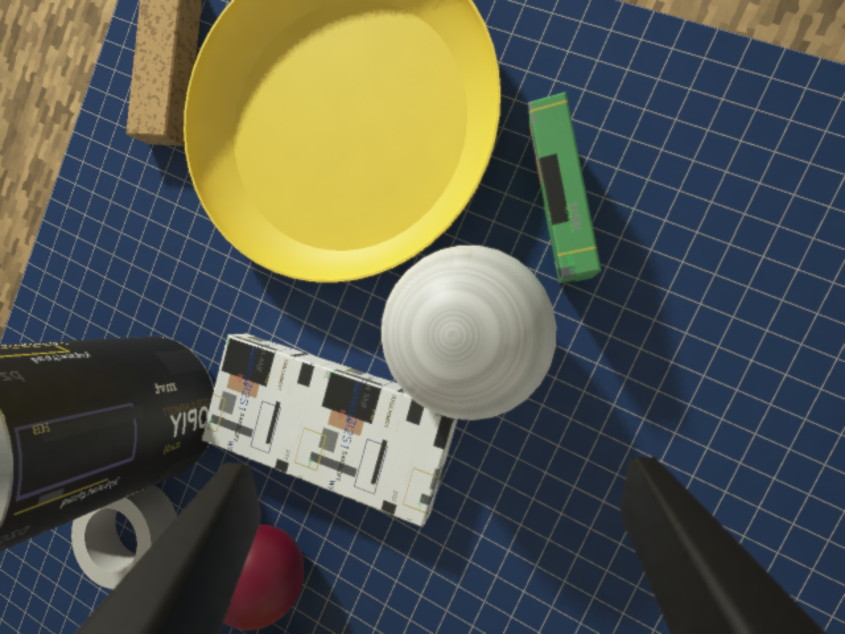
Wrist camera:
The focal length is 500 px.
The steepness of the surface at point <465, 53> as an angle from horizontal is 34 degrees.
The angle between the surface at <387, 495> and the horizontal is 0 degrees.
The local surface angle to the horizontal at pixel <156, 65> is 0 degrees.
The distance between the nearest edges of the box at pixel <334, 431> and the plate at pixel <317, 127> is 3.5 centimeters.
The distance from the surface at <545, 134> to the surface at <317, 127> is 11.4 centimeters.
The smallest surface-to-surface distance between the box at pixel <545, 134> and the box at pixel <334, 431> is 6.9 centimeters.
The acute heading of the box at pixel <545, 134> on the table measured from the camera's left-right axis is 79 degrees.
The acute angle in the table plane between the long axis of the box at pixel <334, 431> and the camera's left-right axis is 16 degrees.
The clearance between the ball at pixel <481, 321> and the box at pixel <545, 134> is 0.7 centimeters.
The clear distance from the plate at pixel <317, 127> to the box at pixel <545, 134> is 1.2 centimeters.
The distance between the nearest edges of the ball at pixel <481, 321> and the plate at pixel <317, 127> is 0.9 centimeters.
